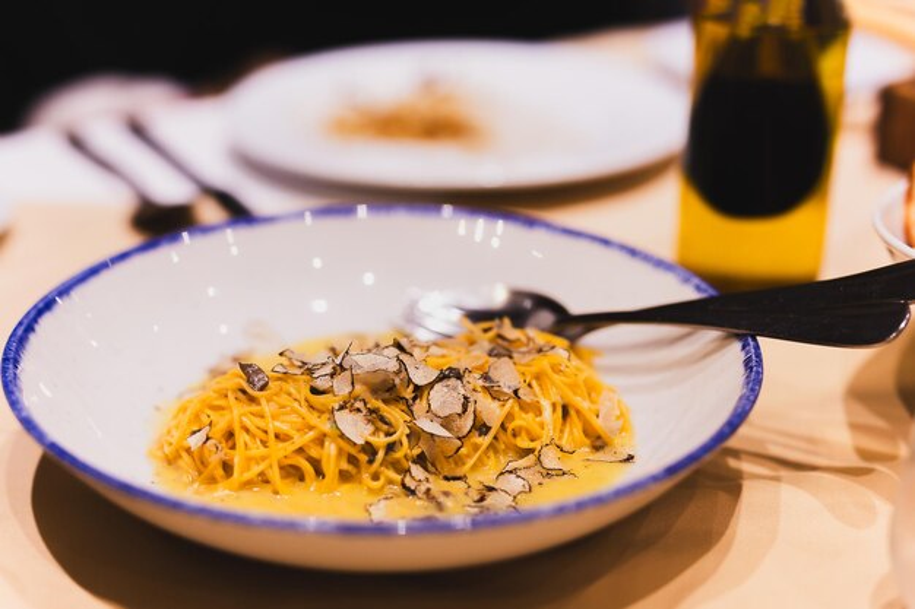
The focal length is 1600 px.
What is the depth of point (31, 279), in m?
0.70
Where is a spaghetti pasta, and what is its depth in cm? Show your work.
Position in the image: (402, 421)
Opposite edges: (161, 434), (626, 408)
Apparent size = sqrt((626 - 161)^2 + (434 - 408)^2) = 466 px
Physical size ≈ 15.4 cm
Distance = focal length * physical size / apparent size = 1600 * 15.4 / 466 = 52.9 cm
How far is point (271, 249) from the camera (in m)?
0.65
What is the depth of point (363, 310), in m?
0.64
